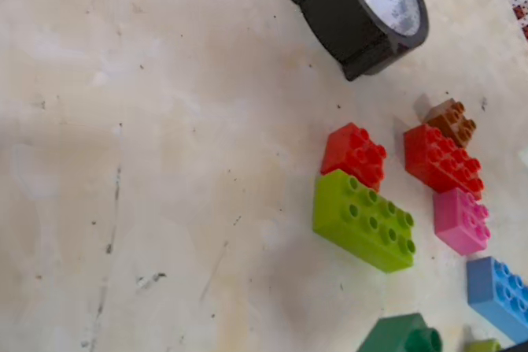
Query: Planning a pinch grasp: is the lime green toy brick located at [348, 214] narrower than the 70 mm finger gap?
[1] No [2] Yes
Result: 2
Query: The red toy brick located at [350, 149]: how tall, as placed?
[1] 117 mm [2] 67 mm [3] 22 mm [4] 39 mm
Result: 3
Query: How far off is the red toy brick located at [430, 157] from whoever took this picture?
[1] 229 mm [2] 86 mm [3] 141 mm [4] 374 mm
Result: 4
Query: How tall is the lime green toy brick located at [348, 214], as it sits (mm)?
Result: 23 mm
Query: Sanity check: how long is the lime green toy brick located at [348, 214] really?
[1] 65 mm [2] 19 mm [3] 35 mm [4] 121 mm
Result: 1
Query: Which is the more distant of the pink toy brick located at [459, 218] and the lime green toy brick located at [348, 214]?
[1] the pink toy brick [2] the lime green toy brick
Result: 1
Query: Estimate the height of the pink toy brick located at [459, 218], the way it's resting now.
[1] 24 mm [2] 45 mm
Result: 1
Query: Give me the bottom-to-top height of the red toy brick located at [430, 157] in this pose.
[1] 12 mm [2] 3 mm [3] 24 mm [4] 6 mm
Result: 3
